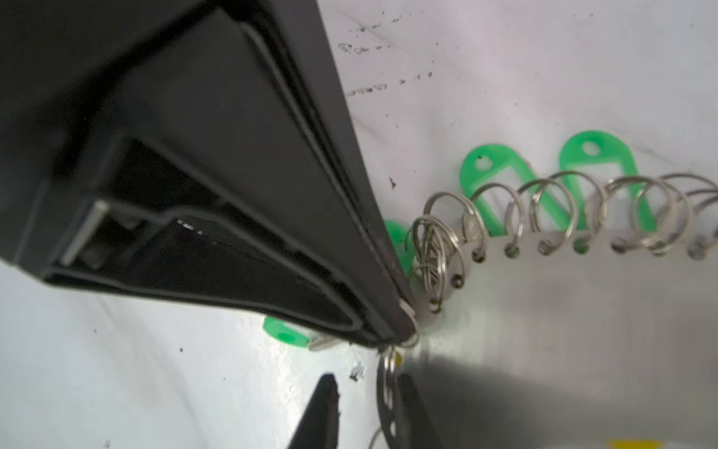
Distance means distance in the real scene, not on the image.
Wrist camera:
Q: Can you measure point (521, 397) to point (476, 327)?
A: Approximately 0.8 inches
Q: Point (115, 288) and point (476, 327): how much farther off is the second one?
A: Approximately 1.3 inches
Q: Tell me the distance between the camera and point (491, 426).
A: Approximately 4.3 inches
